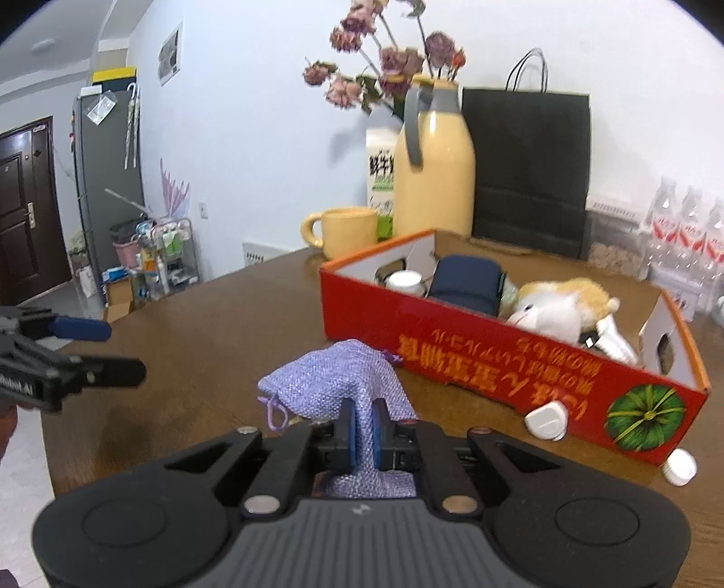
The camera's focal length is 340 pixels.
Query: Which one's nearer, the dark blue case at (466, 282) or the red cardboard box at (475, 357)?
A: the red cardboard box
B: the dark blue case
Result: A
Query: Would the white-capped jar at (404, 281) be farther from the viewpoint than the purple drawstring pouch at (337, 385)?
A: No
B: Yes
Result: B
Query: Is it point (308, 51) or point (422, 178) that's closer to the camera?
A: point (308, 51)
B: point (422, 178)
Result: B
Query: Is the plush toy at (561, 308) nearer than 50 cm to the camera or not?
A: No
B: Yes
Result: B
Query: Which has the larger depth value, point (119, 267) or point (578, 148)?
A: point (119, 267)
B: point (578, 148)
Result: A
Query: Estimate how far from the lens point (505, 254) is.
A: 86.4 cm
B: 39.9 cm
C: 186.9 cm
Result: B
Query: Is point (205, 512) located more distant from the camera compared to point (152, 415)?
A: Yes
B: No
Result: B
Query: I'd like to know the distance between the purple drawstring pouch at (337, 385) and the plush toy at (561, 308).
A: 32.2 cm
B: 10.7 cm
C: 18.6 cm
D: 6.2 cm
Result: C
